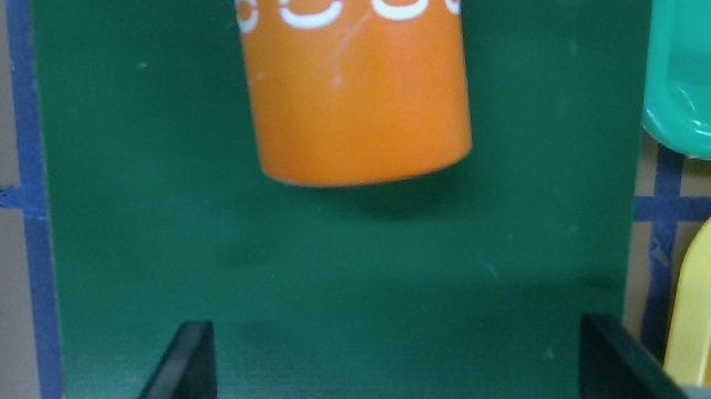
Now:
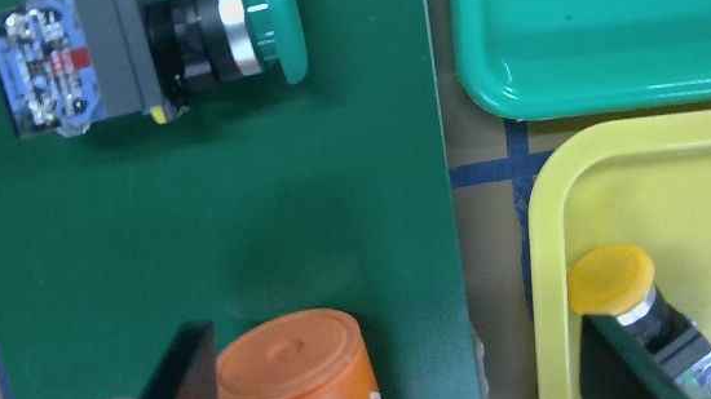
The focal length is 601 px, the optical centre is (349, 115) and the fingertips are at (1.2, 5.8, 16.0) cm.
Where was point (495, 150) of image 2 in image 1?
[643, 186]
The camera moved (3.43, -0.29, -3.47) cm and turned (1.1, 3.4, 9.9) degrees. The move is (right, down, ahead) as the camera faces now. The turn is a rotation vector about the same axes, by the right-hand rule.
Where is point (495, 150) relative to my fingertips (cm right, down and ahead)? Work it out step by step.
In image 1: (643, 186)
Lens distortion: small
Without the rotation = (643, 186) rotated by (-1.1, -3.4, -9.9) degrees = (609, 148)
Parallax in x = 609 − 495 = 114 px
Pixels from centre = 609 − 349 = 260 px
Depth = (focal length × move right − pixels from centre × move ahead) / parallax = (601 × 3.43 − 260 × (-3.47)) / 114 = (2061.43 − (-902.2)) / 114 = 2963.63 / 114 = 26.0 cm
Right of the camera = (x − centre x) × depth / focal length = (495 − 349) × 26.0 / 601 = 6.3 cm
Down from the camera = (y − centre y) × depth / focal length = (150 − 115) × 26.0 / 601 = 1.5 cm
Offset = (right, down, depth) − fingertips = (6.3, 1.5, 26.0) − (1.2, 5.8, 16.0) = (5.1, -4.3, 10.0) cm
Between the fingers? no
